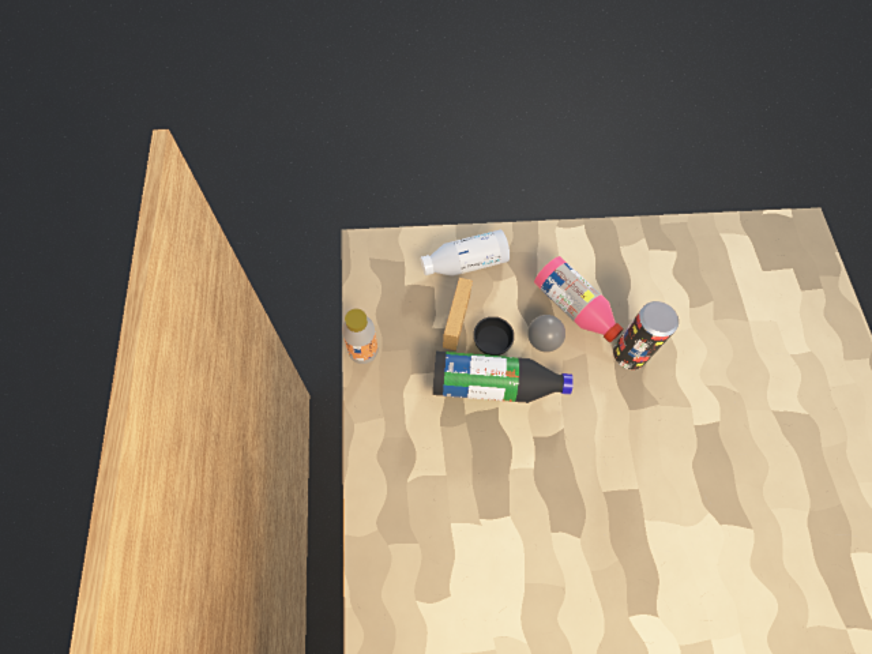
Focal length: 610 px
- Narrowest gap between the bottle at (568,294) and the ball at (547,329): 2 cm
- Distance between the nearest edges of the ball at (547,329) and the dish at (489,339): 2 cm
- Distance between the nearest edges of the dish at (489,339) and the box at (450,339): 2 cm
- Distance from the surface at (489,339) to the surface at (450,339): 7 cm
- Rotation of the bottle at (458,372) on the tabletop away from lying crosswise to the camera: 5°
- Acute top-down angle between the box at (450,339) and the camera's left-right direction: 76°
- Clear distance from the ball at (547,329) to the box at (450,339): 10 cm
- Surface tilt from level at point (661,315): 0°
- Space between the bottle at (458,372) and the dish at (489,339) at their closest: 1 cm
